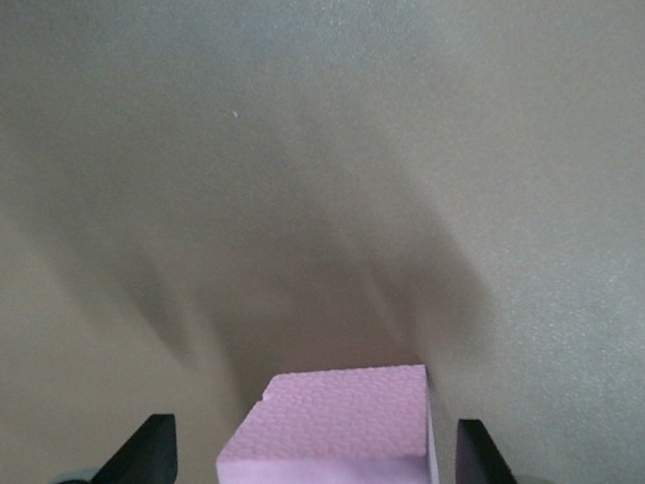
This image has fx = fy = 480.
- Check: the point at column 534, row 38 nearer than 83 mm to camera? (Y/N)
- N
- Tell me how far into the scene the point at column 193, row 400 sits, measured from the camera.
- 199 mm
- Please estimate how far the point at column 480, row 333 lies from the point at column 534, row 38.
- 101 mm
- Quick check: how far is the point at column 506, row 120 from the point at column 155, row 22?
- 128 mm
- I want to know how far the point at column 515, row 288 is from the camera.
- 166 mm
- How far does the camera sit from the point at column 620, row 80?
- 149 mm
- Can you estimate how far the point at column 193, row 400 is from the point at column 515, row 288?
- 136 mm
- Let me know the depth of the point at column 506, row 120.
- 158 mm
